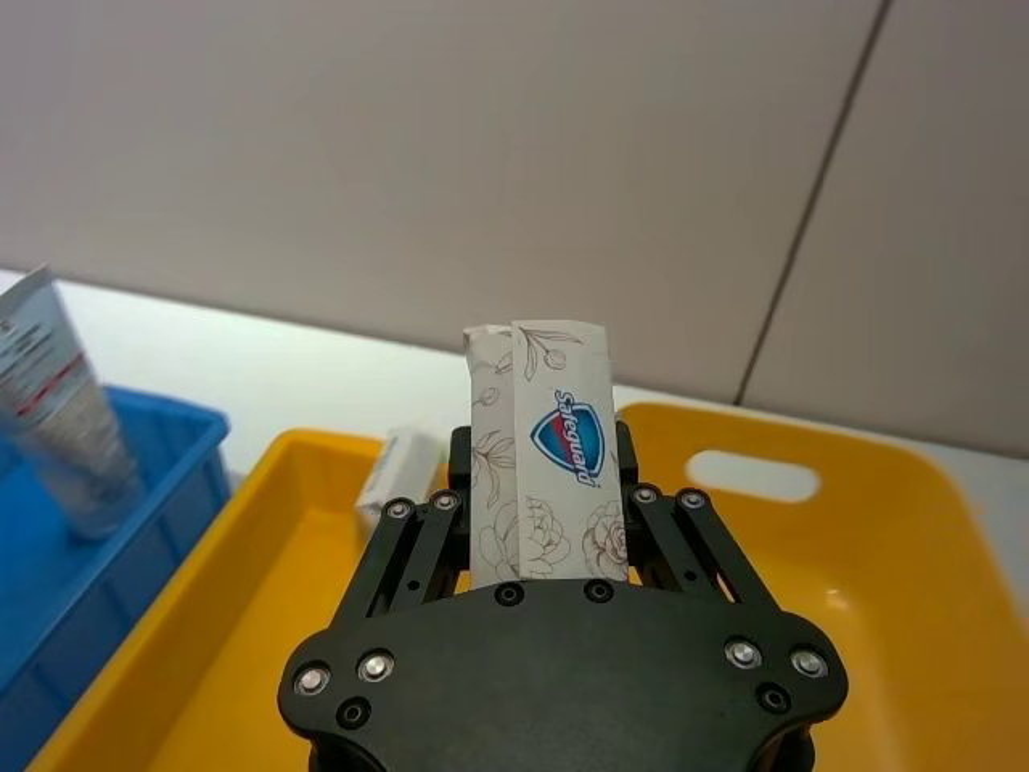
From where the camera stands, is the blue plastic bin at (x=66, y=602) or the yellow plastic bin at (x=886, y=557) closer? The blue plastic bin.
